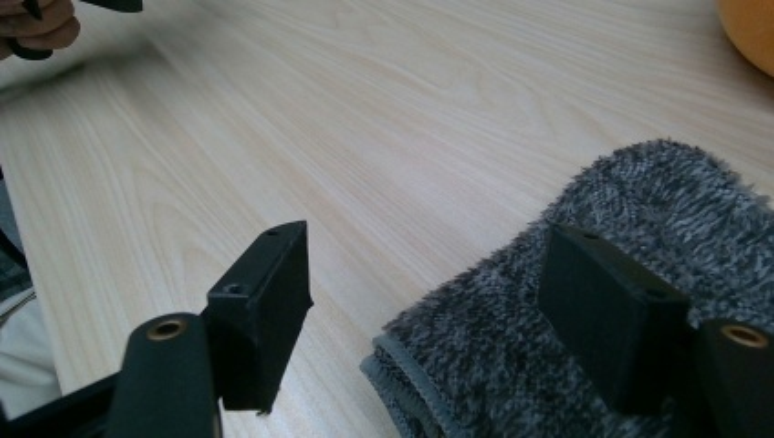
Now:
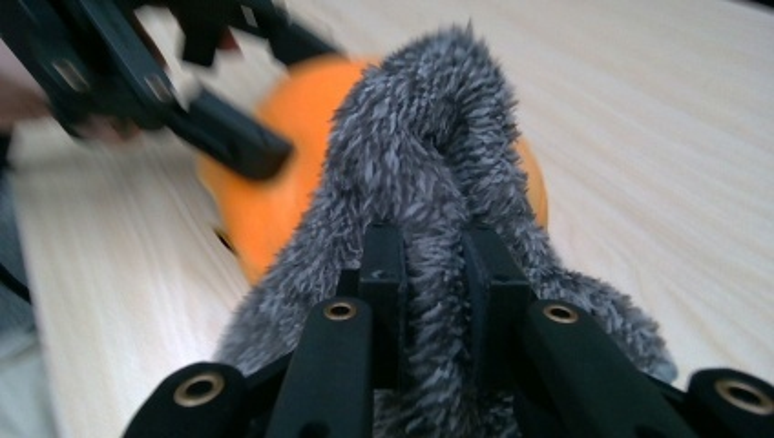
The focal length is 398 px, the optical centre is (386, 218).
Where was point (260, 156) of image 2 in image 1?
moved
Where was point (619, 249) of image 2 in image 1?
[526, 82]
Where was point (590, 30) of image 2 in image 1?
out of view
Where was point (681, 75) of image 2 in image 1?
out of view
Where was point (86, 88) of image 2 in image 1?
out of view
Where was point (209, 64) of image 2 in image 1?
out of view
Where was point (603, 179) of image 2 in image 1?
[516, 30]
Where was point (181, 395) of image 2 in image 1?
on the gripper
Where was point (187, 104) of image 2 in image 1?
out of view
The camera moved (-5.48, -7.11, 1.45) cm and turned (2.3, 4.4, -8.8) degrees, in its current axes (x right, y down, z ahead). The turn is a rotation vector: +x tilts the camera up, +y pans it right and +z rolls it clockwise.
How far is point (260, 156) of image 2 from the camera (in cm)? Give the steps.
Same point in image 1: it moved, so can't triangulate
Depth by eye ≈ 14.0 cm
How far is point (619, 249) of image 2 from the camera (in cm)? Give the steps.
Same point in image 1: (526, 82)
Lens distortion: small
Corrected for the turn = (526, 82) rotated by (-2.3, -4.4, 8.8) degrees = (508, 122)
Parallax in y = 122 - 249 = -127 px
Pixels from centre = 122 - 218 = -96 px
Depth = (focal length · move down - pixels from centre · move ahead) / parallax = (398 · (-7.11) - (-96) · 1.45) / (-127) = (-2829.78 - (-139.2)) / (-127) = -2690.58 / (-127) = 21.2 cm
